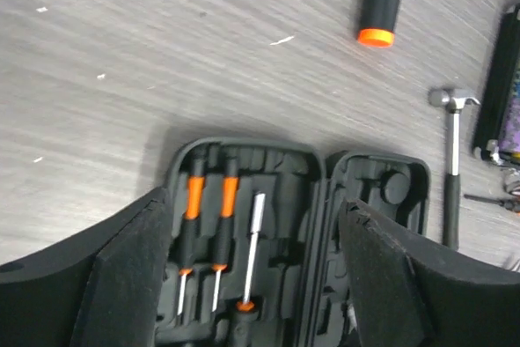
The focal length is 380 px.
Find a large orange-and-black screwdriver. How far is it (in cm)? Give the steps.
Location: (189, 226)
Edge pixels: (179, 315), (198, 154)
Apparent size = √((198 − 179)² + (315 − 154)²) = 162 px
Actual size ≈ 13.0 cm
Distance from the camera = focal length × actual size ÷ apparent size = 380 × 13.0 ÷ 162 = 30.5 cm
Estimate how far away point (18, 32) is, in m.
0.25
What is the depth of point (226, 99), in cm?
32.7
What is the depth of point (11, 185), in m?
0.26
